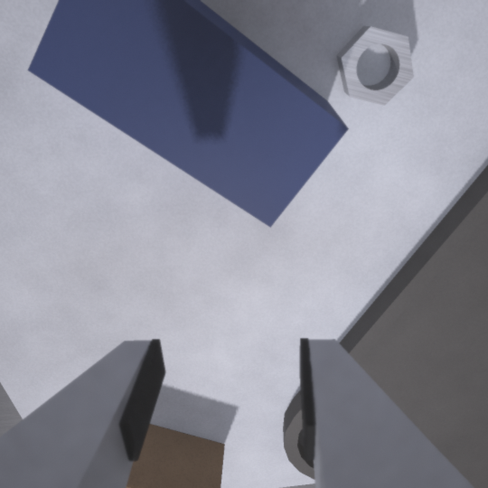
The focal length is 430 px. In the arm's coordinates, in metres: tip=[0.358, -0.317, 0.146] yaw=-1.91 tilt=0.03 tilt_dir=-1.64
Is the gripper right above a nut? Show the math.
Nut: at (396, 69)
Spot straight below the gripper: (246, 202)
Error right in the image ≈ 0.047 m
Error up in the image ≈ 0.044 m
Image right, in the arm's axes = (cos(yaw), sin(yaw)) = (cos(-1.91), sin(-1.91)) = (-0.333, -0.943)
Image up, in the arm's axes = (-sin(yaw), cos(yaw)) = (0.943, -0.333)
Move = error right × image right + error up × image up = 0.047 × (-0.333, -0.943) + 0.044 × (0.943, -0.333) = (0.026, -0.059) m
Target = tip + move = (0.358, -0.317) + (0.026, -0.059) = (0.384, -0.376) m
Distance to move = √(0.026² + (-0.059)²) = 0.064 m
Lined up (within 0.02 m)? 0.064 ≥ 0.02, so no
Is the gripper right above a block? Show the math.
Block: at (192, 95)
Spot straight below the gripper: (246, 202)
Error right in the image ≈ -0.009 m
Error up in the image ≈ 0.043 m
Image right, in the arm's axes = (cos(yaw), sin(yaw)) = (cos(-1.91), sin(-1.91)) = (-0.333, -0.943)
Image up, in the arm's axes = (-sin(yaw), cos(yaw)) = (0.943, -0.333)
Move = error right × image right + error up × image up = -0.009 × (-0.333, -0.943) + 0.043 × (0.943, -0.333) = (0.044, -0.006) m
Target = tip + move = (0.358, -0.317) + (0.044, -0.006) = (0.402, -0.323) m
Distance to move = √(0.044² + (-0.006)²) = 0.044 m
Lined up (within 0.02 m)? 0.044 ≥ 0.02, so no
